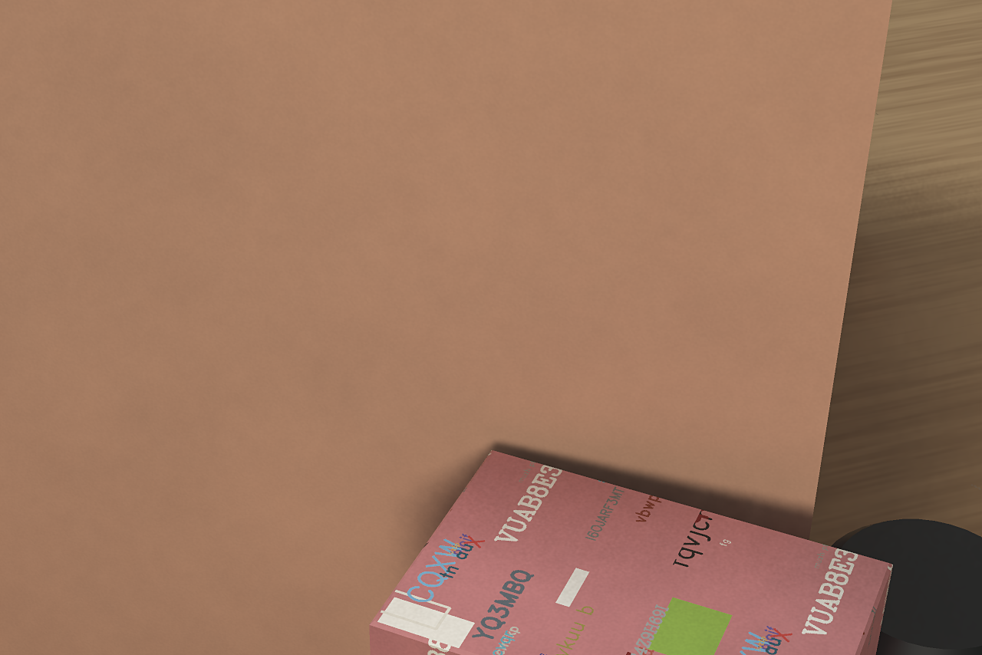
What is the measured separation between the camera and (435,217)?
0.390m

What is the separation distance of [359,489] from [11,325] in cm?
9.6

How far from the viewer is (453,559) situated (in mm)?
384

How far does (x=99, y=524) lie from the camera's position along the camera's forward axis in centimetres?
47.1

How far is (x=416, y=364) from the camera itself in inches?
16.32

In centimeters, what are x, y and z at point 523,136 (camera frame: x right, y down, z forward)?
(0.7, -4.0, 37.3)

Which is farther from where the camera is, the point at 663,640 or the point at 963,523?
the point at 963,523

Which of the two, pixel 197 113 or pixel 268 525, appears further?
pixel 268 525

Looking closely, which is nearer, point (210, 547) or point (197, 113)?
point (197, 113)

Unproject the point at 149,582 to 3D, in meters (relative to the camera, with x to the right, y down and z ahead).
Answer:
(-0.093, 0.069, 0.479)

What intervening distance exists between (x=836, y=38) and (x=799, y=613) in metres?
0.120

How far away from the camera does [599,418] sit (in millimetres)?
410

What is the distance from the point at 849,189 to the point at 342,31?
110 millimetres

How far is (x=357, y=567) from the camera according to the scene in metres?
0.456

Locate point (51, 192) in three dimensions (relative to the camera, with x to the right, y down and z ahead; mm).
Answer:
(-103, -31, 413)

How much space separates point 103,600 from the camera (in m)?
0.488

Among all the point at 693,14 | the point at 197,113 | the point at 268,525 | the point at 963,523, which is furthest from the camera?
the point at 963,523

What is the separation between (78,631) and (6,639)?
0.025m

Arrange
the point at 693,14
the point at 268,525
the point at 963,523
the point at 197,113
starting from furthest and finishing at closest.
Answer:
the point at 963,523 → the point at 268,525 → the point at 197,113 → the point at 693,14

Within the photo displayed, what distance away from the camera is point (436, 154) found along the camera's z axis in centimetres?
38.1

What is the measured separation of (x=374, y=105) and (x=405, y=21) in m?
0.022

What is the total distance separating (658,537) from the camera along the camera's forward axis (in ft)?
1.282
